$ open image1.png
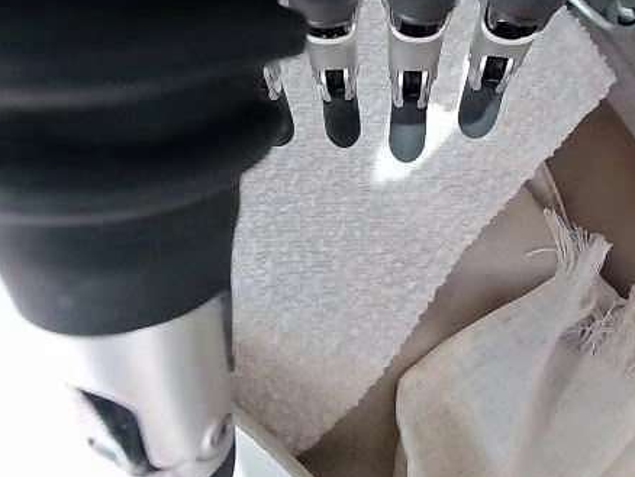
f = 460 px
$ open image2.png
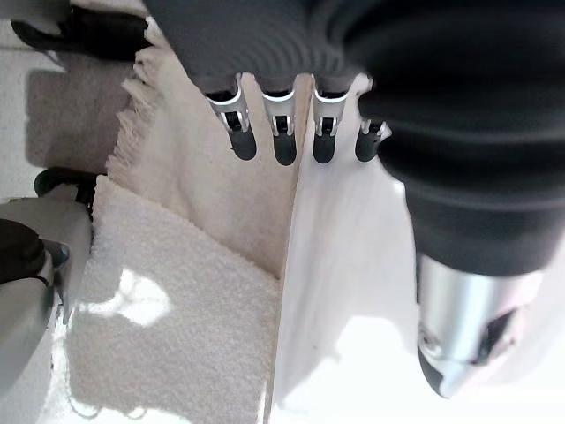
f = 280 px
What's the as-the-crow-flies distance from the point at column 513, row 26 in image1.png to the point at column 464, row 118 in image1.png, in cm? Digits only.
5.2
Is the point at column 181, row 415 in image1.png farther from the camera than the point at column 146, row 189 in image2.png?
No
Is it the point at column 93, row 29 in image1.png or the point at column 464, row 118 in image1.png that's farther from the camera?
point at column 464, row 118 in image1.png
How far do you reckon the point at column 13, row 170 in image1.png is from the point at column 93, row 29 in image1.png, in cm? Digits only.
2.4
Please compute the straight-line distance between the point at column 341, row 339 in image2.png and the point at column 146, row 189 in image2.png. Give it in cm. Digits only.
25.0
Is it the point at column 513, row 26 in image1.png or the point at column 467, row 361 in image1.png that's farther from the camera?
point at column 467, row 361 in image1.png
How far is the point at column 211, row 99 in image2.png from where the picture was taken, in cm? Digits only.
14.5
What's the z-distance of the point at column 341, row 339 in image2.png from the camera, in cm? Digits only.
23.3
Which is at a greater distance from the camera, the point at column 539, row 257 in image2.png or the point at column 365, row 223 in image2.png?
point at column 365, row 223 in image2.png
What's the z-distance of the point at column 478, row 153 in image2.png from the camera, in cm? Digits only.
6.3
